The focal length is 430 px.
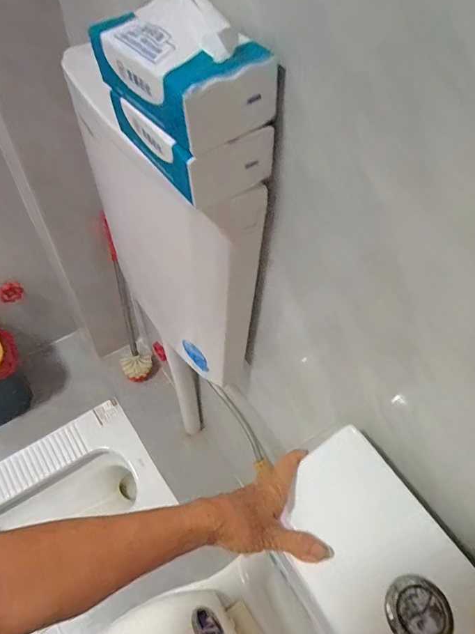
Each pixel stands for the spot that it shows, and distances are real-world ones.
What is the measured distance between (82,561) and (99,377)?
1101 mm

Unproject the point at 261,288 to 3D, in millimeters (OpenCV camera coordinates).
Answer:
(31, -36, 550)

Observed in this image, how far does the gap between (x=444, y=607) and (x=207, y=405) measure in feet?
2.921

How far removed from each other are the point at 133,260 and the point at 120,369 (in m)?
0.399

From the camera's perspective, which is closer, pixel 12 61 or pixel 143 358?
pixel 12 61

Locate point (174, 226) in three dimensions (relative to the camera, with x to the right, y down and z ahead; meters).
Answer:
(-0.142, -0.201, 0.964)

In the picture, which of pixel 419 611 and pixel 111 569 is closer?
pixel 111 569

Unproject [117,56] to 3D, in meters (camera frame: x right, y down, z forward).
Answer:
(-0.104, -0.225, 0.379)

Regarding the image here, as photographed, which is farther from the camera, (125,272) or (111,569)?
(125,272)

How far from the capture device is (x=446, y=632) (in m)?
0.347

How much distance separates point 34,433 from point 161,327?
0.476 m

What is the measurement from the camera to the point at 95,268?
132.0 centimetres

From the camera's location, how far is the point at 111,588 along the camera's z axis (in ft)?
0.984

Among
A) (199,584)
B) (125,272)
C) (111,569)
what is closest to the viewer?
(111,569)

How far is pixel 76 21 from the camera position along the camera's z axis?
774 mm

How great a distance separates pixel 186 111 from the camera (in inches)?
12.80

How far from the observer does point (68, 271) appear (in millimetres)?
1295

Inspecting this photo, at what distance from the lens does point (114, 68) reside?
1.277ft

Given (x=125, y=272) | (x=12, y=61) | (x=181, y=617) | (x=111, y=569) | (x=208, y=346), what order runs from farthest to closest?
(x=208, y=346) → (x=125, y=272) → (x=12, y=61) → (x=181, y=617) → (x=111, y=569)

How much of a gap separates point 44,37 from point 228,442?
101.6 centimetres

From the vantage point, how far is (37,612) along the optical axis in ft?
0.867

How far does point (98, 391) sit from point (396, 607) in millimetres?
1094

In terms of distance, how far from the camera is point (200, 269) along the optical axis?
1.095 m
